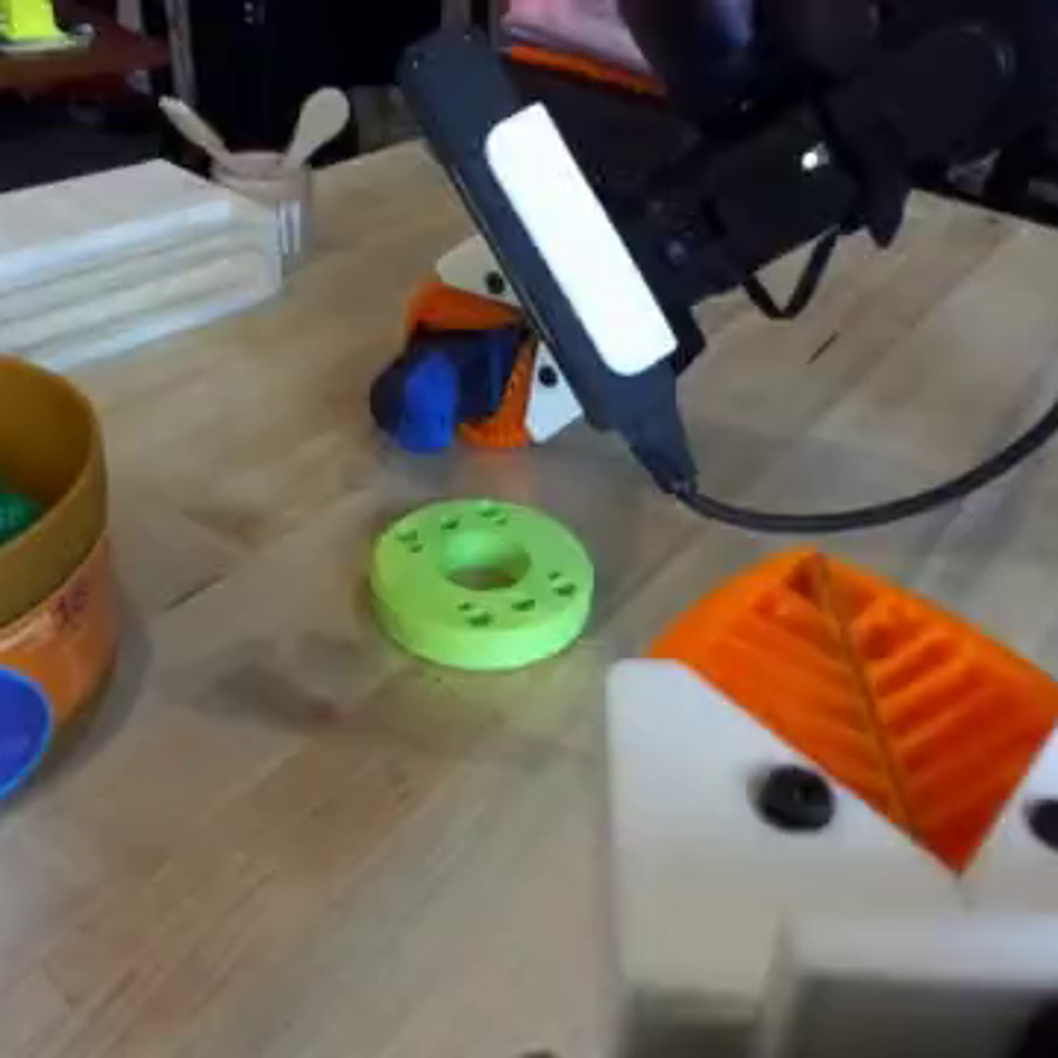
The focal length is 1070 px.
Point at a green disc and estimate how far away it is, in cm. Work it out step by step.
Position in the image: (477, 568)
Opposite edges: (371, 584), (592, 584)
Span in the image = 592 - 371 = 221 px
Real span ≈ 8.5 cm
Depth = focal length * real span / span in the image = 1070 * 8.5 / 221 = 41.2 cm
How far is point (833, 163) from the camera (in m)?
0.407
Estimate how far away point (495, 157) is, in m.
0.310
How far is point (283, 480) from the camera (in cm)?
48.9
